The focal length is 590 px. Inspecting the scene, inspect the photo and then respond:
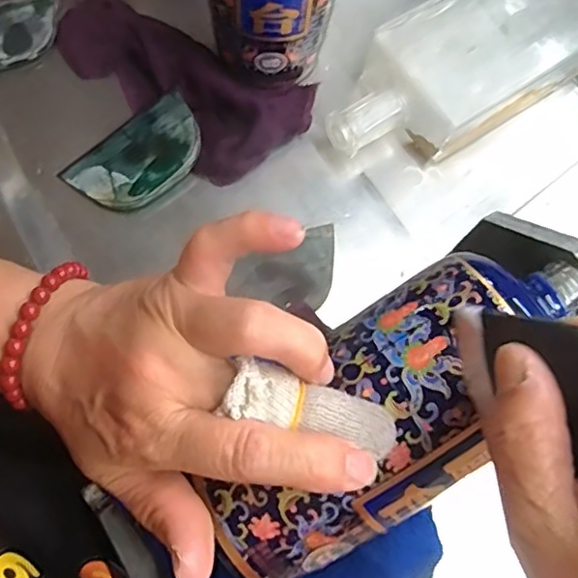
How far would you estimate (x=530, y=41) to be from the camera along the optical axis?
38.5 centimetres

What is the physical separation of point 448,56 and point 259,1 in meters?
0.13

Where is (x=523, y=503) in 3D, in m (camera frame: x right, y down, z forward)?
(0.070, 0.063, 0.179)

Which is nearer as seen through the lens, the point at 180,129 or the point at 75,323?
the point at 75,323

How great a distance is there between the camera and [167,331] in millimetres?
211

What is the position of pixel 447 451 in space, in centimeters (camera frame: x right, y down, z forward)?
(6.1, 6.3, 23.2)

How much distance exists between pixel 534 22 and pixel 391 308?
26.2cm

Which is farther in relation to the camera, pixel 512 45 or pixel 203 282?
pixel 512 45

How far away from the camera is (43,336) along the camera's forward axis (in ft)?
0.80

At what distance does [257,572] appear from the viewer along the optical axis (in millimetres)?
245

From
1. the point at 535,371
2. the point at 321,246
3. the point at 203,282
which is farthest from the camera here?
the point at 321,246

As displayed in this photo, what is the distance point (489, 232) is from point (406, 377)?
0.352 ft

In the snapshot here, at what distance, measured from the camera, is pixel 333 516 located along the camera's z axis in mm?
236

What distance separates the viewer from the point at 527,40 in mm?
385

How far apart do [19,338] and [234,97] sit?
0.21m

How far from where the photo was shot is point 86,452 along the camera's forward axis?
22.5 cm

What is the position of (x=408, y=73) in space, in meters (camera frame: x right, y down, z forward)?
(0.077, -0.139, 0.374)

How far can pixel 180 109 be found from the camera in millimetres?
392

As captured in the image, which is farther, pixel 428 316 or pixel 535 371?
pixel 428 316

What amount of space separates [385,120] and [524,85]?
0.314 ft

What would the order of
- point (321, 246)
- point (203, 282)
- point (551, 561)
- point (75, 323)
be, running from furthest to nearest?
point (321, 246) → point (75, 323) → point (203, 282) → point (551, 561)

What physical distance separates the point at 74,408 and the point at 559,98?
1.314 feet

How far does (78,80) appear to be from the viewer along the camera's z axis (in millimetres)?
412
